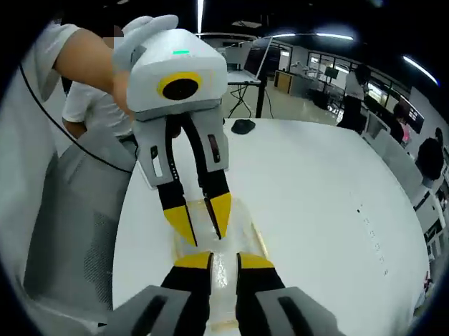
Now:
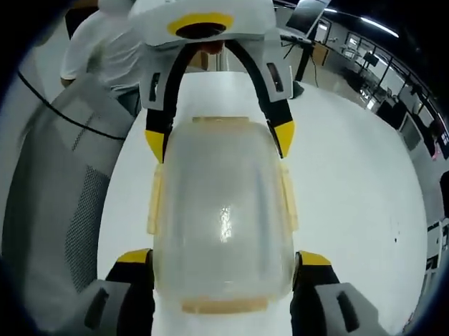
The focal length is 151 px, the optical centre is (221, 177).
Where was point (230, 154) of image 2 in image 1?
hidden
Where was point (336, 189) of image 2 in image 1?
[282, 185]
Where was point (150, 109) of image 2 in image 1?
moved
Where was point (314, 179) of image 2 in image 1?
[262, 181]
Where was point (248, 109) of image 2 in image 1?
hidden
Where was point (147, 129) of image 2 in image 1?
moved
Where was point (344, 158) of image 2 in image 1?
[290, 165]
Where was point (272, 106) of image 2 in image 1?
moved
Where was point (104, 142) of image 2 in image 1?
[117, 174]
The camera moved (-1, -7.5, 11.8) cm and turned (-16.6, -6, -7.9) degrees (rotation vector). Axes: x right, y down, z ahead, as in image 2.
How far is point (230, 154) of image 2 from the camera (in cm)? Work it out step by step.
Same point in image 1: hidden, so can't triangulate
Estimated depth ~ 17.5 cm
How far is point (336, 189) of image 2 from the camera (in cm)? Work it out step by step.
Same point in image 1: (282, 185)
Lens distortion: too large to triangulate
Estimated depth ~ 20.2 cm
